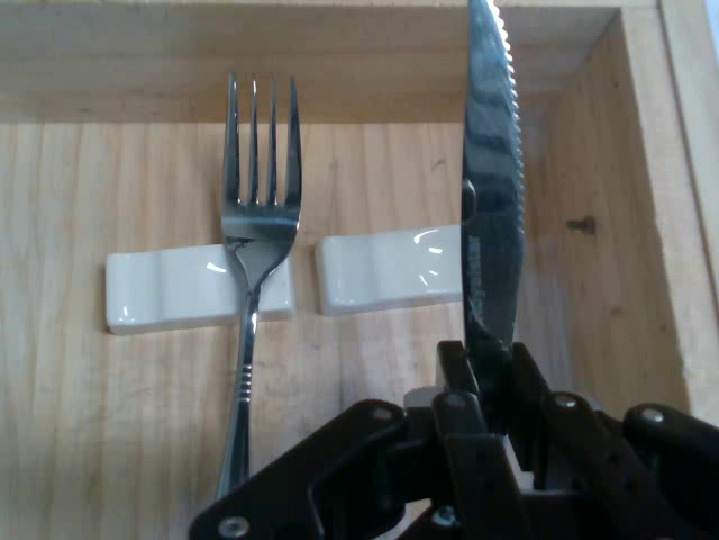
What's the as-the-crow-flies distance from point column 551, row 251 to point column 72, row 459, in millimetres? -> 220 millimetres
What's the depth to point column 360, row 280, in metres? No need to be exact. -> 0.29 metres
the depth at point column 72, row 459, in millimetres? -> 273 millimetres
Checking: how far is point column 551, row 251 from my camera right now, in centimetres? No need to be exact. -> 31 centimetres
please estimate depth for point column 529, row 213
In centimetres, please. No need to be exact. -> 32 centimetres
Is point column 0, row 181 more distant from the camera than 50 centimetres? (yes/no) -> No
